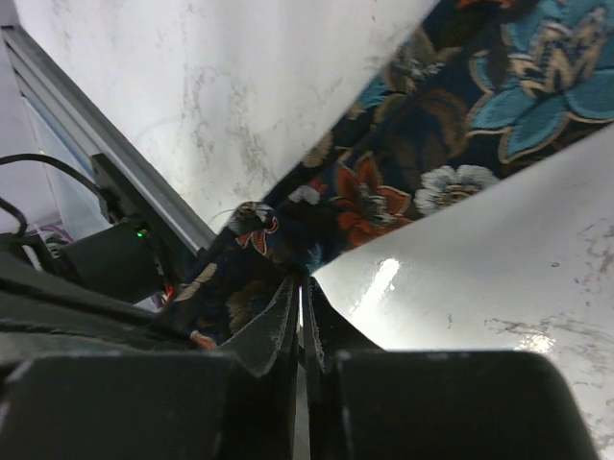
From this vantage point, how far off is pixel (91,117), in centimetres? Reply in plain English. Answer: The camera depth at pixel (91,117) is 31.5 cm.
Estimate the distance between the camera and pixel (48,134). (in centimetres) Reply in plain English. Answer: In camera coordinates, pixel (48,134) has a depth of 43.2 cm.
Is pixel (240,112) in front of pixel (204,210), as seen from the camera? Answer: yes
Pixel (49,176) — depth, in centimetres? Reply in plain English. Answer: The camera depth at pixel (49,176) is 52.7 cm.
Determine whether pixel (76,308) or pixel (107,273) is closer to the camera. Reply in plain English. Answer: From the camera's viewpoint, the closer of pixel (76,308) and pixel (107,273) is pixel (76,308).
